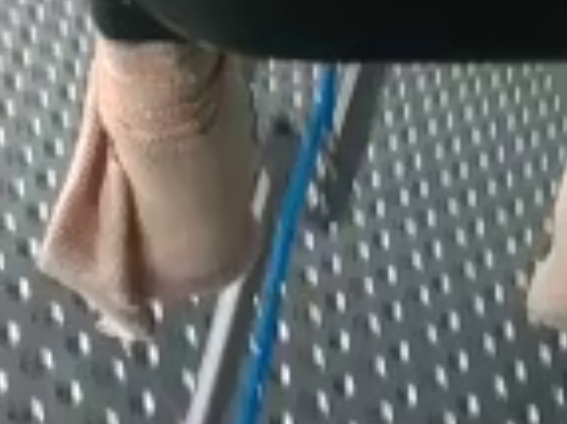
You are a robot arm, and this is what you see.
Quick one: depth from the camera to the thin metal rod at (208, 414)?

27.0cm.

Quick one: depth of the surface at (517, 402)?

37.7cm.

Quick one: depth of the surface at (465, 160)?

49.6cm.

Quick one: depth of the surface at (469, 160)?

49.6cm.

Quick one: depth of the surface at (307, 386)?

36.0cm.

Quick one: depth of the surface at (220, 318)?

25.7cm.

